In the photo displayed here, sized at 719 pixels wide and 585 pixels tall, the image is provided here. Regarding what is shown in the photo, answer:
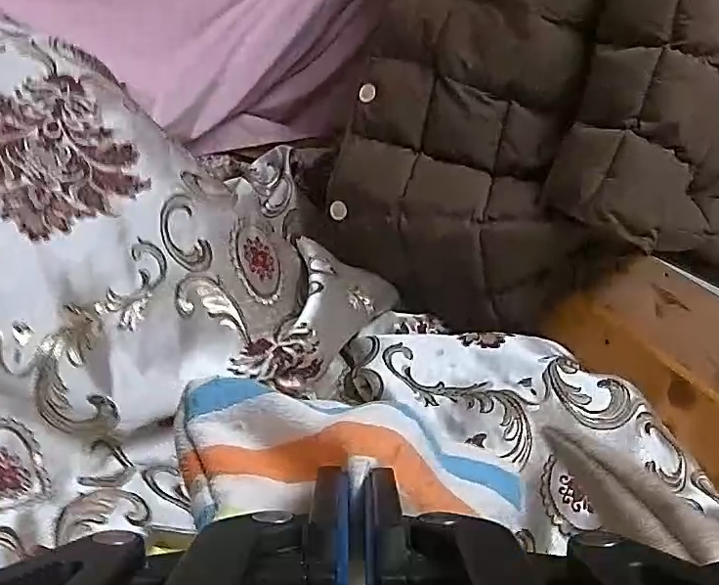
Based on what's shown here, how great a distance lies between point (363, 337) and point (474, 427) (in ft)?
0.526

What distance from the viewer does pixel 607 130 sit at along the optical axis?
2.104 ft

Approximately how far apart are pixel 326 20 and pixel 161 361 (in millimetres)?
637

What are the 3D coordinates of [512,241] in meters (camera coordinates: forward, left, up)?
(0.699, -0.148, 0.050)

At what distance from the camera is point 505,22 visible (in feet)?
2.317

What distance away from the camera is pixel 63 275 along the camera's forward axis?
480 mm

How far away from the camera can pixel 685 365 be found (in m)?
0.606

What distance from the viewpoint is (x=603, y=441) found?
1.794ft

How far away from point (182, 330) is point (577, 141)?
40.2 cm

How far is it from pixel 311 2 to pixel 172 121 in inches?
9.89

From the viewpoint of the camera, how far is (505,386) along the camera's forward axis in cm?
60.4

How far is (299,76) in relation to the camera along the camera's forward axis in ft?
3.243

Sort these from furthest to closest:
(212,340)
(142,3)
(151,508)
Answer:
(142,3) > (212,340) > (151,508)

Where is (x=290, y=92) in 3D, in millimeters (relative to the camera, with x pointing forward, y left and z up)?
(993, 96, 279)

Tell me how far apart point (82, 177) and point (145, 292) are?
112 millimetres

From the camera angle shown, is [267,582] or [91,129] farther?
[91,129]

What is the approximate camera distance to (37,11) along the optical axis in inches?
29.03

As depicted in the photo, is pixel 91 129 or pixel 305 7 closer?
pixel 91 129

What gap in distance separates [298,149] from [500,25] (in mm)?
385

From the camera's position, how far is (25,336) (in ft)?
1.438

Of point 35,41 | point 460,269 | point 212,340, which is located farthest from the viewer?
point 460,269

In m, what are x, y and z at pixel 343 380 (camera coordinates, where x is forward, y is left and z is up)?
(0.681, 0.015, -0.082)

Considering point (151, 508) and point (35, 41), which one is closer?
point (151, 508)
